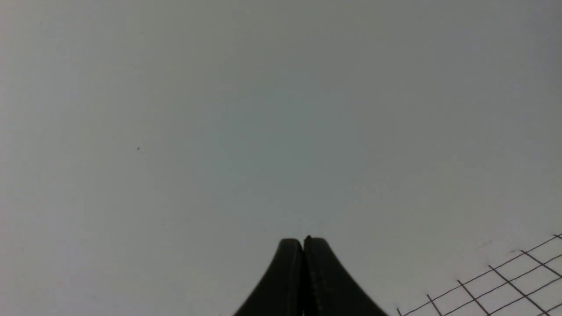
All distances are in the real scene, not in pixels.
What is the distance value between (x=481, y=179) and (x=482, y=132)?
2.61 inches

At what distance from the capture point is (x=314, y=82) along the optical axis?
492 mm

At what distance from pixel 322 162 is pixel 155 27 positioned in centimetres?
25.8

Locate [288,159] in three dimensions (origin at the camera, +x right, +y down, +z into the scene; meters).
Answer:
(0.009, 0.002, 0.512)

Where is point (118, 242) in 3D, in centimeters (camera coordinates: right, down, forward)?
(-21.5, 11.1, 52.6)

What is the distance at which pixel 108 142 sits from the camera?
49.4 cm

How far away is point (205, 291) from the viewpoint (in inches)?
21.72

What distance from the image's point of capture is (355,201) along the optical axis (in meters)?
0.54

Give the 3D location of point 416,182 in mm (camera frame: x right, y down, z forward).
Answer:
(183, 33, 538)

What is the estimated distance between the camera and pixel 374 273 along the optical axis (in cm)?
57.5

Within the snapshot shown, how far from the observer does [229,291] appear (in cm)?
55.5

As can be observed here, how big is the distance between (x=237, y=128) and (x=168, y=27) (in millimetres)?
142

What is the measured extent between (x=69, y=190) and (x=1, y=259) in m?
0.14

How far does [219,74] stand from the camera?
18.95 inches

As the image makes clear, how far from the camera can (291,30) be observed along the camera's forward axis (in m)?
0.48

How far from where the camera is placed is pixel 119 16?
0.45 m

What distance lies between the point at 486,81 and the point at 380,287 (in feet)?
1.05

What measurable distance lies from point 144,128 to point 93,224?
146mm
